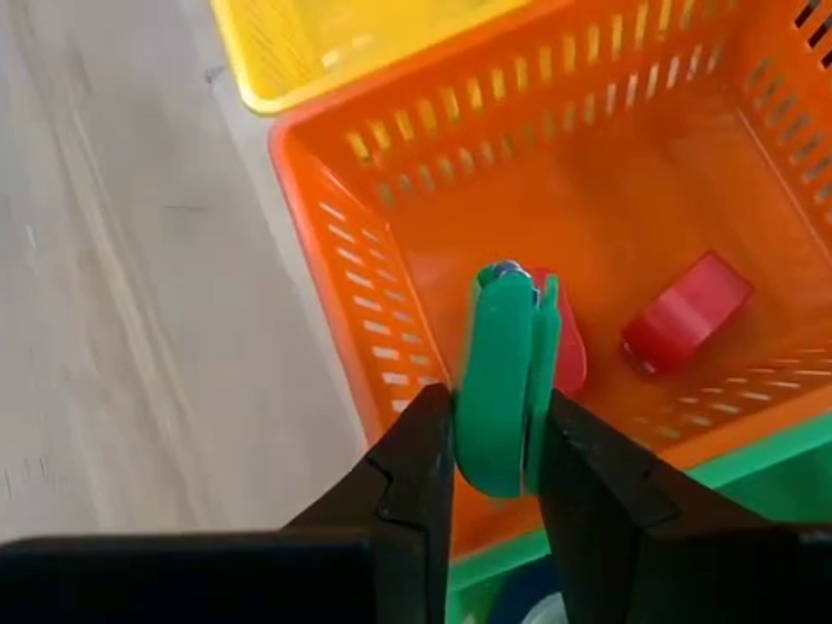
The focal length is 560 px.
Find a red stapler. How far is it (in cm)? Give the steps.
Location: (683, 312)
Edges: (641, 361), (731, 270)
Size in pixels = √((731 − 641)² + (361 − 270)²) = 128 px
True size ≈ 3.5 cm
Depth = focal length × true size / size in pixels = 560 × 3.5 / 128 = 15.3 cm
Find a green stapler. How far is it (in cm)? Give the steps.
Location: (500, 375)
Edges: (489, 494), (522, 269)
Size in pixels = √((522 − 489)² + (494 − 269)²) = 227 px
True size ≈ 3.7 cm
Depth = focal length × true size / size in pixels = 560 × 3.7 / 227 = 9.1 cm
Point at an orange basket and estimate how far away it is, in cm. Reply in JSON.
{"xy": [782, 207], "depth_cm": 17.3}
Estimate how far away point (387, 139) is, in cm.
16.0
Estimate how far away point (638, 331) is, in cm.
15.8
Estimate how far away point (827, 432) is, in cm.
10.9
